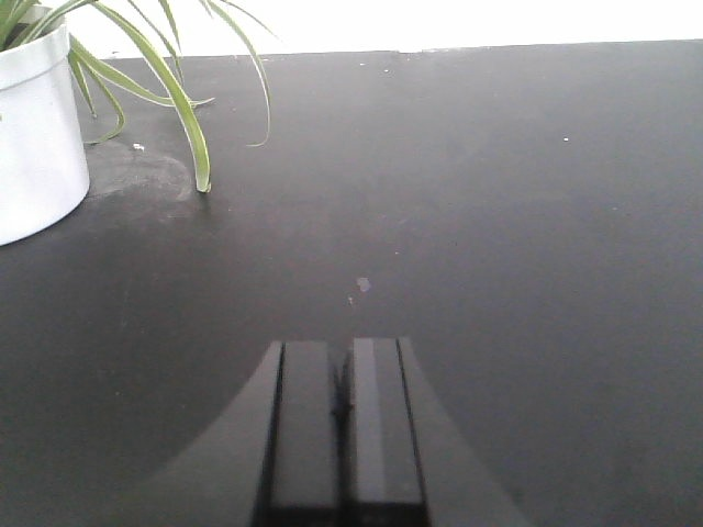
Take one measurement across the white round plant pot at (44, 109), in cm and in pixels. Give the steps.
Physical span ≈ 13.5 cm
Edge pixels: (44, 36), (44, 227)
Span in the image = 227 - 36 = 191 px
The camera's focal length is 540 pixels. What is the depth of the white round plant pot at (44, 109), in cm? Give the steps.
Depth = focal length · physical span / span in the image = 540 · 13.5 / 191 = 38.2 cm
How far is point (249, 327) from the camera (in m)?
0.314
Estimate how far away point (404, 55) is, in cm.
71.3
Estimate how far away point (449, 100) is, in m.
0.583
